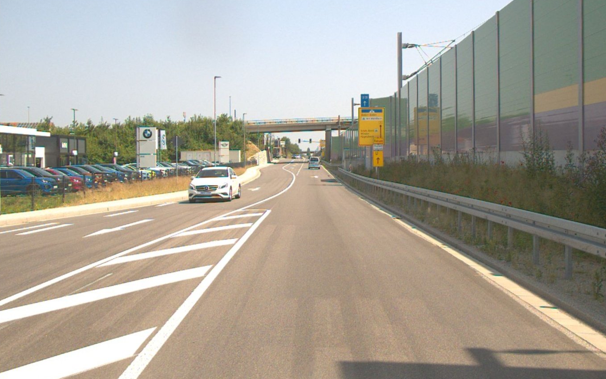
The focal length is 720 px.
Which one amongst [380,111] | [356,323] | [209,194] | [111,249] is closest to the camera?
[356,323]

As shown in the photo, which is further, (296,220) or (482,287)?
(296,220)

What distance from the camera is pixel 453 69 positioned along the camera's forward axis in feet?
104

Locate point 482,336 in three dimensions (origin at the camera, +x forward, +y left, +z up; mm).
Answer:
(6352, -1589, -1235)

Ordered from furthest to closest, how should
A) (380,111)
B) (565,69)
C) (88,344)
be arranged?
(380,111) → (565,69) → (88,344)

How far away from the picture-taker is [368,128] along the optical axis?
5087 centimetres

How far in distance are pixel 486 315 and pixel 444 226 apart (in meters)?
9.10

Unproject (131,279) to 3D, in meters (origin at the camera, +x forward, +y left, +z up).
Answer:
(9.35, 2.20, -1.10)

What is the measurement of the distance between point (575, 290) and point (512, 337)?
7.15 ft

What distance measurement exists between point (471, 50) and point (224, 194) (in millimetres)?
11818

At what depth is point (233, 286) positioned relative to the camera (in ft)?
28.6

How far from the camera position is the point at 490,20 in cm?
2494

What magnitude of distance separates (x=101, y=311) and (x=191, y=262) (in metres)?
3.27

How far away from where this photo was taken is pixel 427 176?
96.5ft

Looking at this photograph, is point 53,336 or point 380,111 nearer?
point 53,336

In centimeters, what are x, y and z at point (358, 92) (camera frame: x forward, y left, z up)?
(5060, -396, 654)

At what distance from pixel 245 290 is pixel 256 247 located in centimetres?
436

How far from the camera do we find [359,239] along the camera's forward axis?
14505 mm

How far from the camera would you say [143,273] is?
9.90 m

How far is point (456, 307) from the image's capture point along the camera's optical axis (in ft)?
24.7

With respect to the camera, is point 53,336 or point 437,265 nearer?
point 53,336

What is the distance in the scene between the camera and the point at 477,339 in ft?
20.5

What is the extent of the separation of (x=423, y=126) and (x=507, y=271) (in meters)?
41.5
